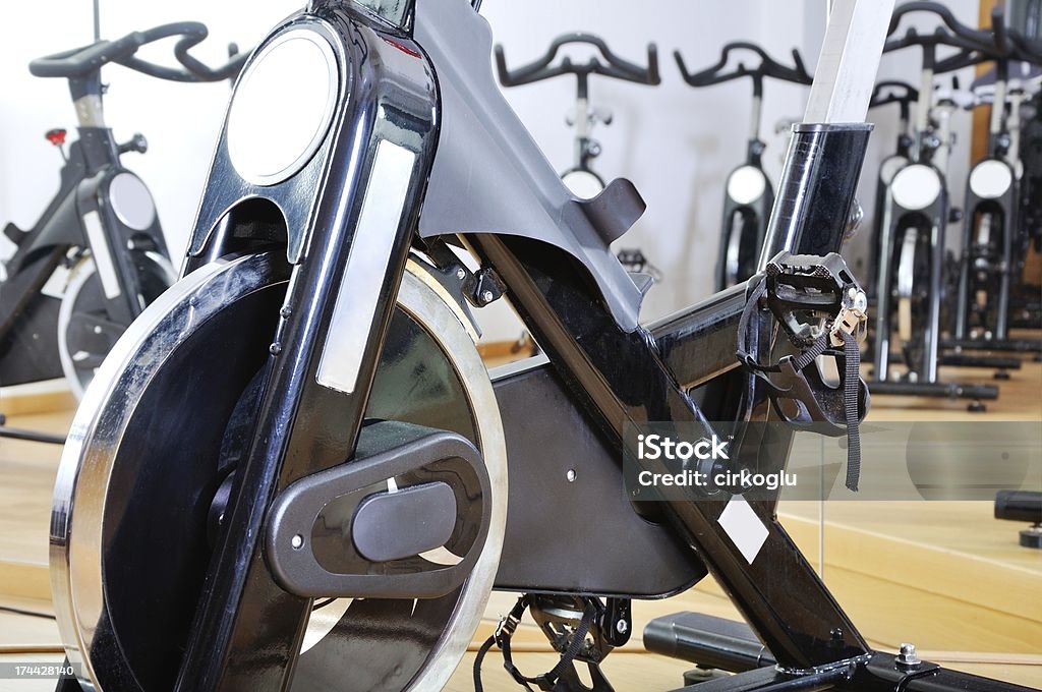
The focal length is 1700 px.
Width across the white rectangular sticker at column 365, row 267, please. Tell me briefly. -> Just about 0.05 meters.
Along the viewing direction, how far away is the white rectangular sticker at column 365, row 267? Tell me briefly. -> Approximately 1.94 meters.
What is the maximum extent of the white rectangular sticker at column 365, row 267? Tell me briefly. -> close to 0.29 meters
